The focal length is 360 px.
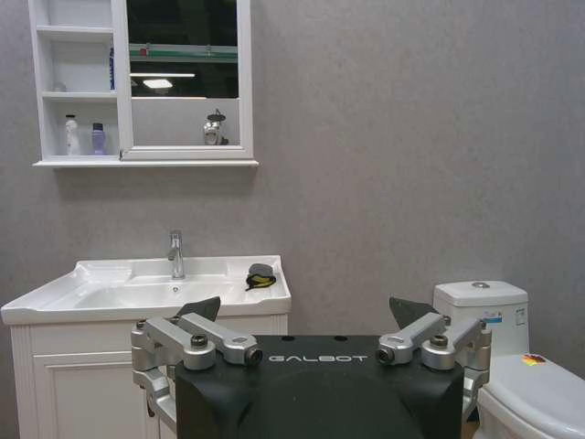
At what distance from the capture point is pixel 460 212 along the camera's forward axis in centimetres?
152.1

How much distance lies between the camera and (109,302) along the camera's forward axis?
1.244m

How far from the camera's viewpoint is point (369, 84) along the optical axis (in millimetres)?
1411

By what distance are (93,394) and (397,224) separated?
1237 mm

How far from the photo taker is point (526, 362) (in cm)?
133.5

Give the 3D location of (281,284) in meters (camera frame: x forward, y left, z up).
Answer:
(1.221, 0.021, -0.214)

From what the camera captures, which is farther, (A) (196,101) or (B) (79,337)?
(A) (196,101)

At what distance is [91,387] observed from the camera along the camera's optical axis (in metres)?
1.012

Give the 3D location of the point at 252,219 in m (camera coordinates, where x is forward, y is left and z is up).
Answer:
(1.454, 0.141, 0.014)

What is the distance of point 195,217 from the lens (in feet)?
4.695

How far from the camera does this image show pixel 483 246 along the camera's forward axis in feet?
5.079

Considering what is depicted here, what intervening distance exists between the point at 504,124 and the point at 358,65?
2.197 ft

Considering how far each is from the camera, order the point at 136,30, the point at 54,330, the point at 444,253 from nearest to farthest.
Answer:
the point at 54,330 → the point at 136,30 → the point at 444,253

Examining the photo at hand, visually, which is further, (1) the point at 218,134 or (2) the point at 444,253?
(2) the point at 444,253

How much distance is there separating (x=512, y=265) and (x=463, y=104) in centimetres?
74.2

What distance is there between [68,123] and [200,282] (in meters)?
0.743

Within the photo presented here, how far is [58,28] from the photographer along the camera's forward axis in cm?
120.0

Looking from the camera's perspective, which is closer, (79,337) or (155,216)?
(79,337)

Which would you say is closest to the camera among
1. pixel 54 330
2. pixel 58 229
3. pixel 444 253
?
pixel 54 330

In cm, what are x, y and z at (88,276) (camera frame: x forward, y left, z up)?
(135.2, 76.1, -20.7)

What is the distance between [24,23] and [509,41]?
1.855 meters

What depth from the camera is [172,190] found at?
140.7 centimetres

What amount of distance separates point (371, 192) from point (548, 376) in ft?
3.002
